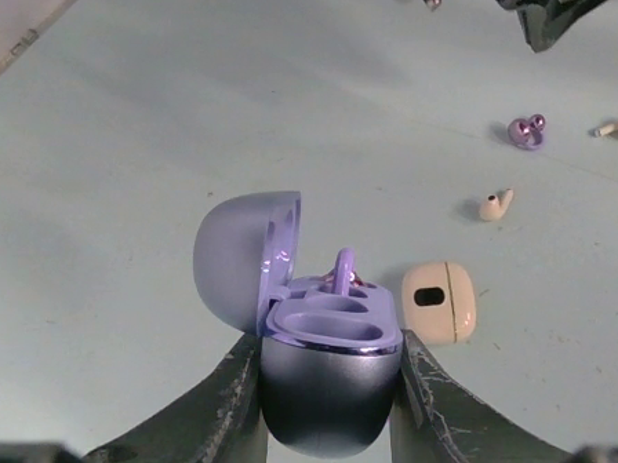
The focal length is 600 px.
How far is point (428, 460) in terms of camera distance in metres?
0.08

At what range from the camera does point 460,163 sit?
0.43 meters

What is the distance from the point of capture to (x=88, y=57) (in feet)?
1.80

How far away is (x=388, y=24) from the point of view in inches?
20.19

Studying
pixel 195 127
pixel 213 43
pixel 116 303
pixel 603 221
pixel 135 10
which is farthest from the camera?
pixel 135 10

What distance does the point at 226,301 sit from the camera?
0.458 feet

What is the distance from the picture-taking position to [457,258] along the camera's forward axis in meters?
0.40

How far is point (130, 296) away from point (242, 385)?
34.0 centimetres

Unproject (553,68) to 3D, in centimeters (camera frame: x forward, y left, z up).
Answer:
(46.5, -19.3, 12.9)

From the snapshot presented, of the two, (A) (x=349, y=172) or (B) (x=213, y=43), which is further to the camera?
(B) (x=213, y=43)

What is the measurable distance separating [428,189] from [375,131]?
2.59 inches

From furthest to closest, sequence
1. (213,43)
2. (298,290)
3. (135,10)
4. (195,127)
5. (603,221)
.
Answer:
(135,10), (213,43), (195,127), (603,221), (298,290)

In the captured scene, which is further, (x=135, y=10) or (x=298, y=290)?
(x=135, y=10)

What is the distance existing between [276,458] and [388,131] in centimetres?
25.2

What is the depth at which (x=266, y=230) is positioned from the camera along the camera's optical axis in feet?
0.46

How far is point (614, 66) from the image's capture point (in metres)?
0.46

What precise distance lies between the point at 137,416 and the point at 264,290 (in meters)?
0.28

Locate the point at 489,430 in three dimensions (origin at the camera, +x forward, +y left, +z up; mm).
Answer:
(82, -26, -29)

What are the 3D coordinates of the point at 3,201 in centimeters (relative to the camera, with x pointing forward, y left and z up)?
(48.3, 24.1, 2.3)

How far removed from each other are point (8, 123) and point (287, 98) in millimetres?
241

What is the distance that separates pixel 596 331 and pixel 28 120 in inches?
18.73

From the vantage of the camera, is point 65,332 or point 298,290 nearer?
point 298,290

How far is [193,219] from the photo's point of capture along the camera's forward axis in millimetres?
446
